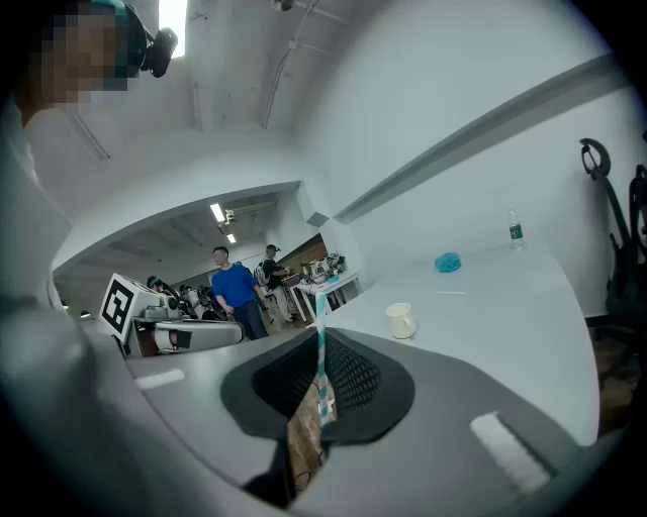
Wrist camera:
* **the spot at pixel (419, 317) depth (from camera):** 0.5 m
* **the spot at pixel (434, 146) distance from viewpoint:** 0.7 m
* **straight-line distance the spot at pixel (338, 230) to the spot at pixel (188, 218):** 4.7 m
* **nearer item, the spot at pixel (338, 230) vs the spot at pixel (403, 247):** The spot at pixel (403, 247)
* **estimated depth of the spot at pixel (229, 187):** 1.5 m
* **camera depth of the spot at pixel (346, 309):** 0.8 m
